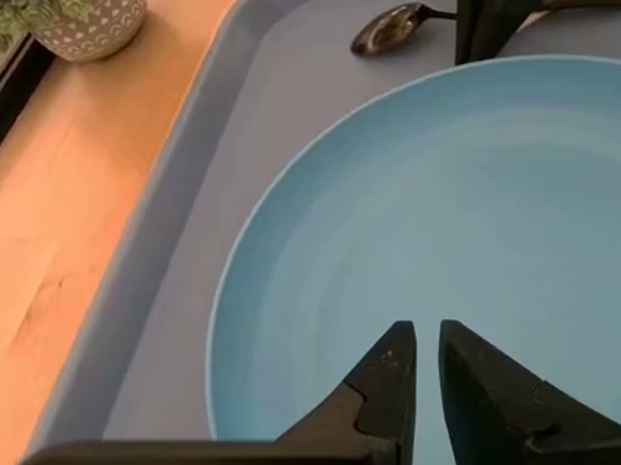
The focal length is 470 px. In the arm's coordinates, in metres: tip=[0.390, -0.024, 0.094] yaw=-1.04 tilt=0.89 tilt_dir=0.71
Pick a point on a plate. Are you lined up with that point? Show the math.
Plate: at (556, 198)
Going straight down, the gripper lands at: (459, 427)
Error right in the image ≈ 0.054 m
Error up in the image ≈ 0.099 m
Image right, in the arm's axes = (cos(yaw), sin(yaw)) = (cos(-1.04), sin(-1.04)) = (0.506, -0.862)
Image up, in the arm's axes = (-sin(yaw), cos(yaw)) = (0.862, 0.506)
Move = error right × image right + error up × image up = 0.054 × (0.506, -0.862) + 0.099 × (0.862, 0.506) = (0.113, 0.004) m
Target = tip + move = (0.390, -0.024) + (0.113, 0.004) = (0.503, -0.020) m
Distance to move = √(0.113² + 0.004²) = 0.113 m
Lined up (within 0.02 m)? 0.113 ≥ 0.02, so no
